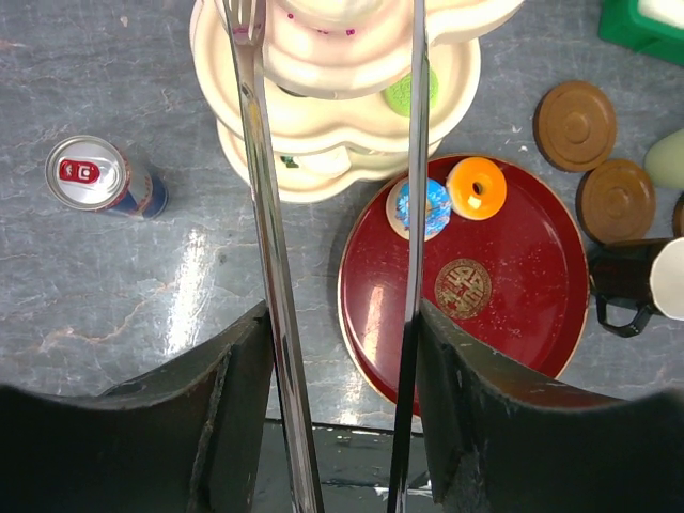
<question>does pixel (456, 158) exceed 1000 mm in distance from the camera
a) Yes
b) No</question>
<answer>b</answer>
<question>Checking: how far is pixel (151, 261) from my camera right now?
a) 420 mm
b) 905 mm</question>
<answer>a</answer>
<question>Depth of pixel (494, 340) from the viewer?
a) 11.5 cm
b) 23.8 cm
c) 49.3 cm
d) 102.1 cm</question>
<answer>c</answer>
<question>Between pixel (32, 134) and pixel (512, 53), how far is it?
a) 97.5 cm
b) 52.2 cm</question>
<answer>b</answer>
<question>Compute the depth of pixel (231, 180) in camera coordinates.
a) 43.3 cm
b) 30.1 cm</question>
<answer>a</answer>
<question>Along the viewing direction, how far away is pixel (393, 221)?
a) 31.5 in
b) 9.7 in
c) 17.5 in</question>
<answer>c</answer>
